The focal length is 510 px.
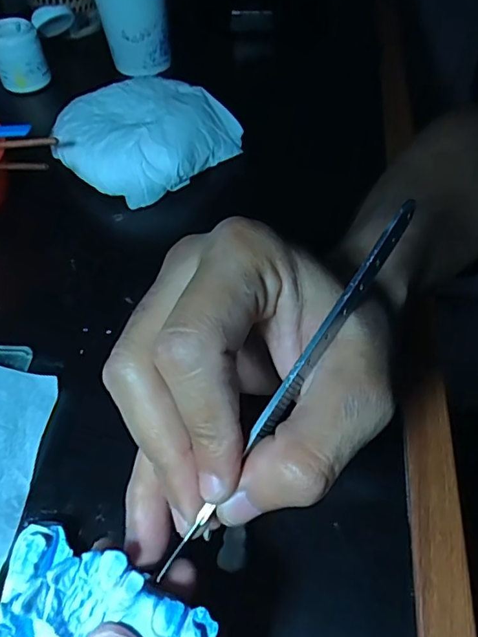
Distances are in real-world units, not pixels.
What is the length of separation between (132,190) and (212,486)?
0.271 m

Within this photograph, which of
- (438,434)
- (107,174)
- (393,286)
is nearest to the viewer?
(393,286)

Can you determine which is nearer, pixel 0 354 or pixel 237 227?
pixel 237 227

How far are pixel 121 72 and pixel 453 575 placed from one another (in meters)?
0.493

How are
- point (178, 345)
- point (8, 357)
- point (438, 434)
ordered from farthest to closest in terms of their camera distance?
point (8, 357) > point (438, 434) > point (178, 345)

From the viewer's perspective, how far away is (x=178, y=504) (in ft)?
0.520

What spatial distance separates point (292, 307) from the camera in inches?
6.55

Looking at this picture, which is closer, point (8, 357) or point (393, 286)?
point (393, 286)

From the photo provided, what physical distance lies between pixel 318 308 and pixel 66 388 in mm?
183

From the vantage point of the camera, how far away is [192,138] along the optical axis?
0.379 meters

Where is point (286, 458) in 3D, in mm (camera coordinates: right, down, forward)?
(14, 40, 149)

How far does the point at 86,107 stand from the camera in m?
0.401

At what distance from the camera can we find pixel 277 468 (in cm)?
14.9

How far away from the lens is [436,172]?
27.8 cm

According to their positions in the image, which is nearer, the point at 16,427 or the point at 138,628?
the point at 138,628

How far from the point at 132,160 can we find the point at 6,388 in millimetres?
173

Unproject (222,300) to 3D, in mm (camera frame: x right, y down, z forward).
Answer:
(-5, -5, 148)

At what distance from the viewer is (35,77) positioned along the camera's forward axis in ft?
1.553

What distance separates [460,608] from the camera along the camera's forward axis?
0.218 metres

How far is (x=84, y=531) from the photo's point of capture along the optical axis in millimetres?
252

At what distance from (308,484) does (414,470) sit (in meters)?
0.130

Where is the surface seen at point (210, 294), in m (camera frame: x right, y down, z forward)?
(-0.008, -0.007, 0.148)

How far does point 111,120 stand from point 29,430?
0.238 meters
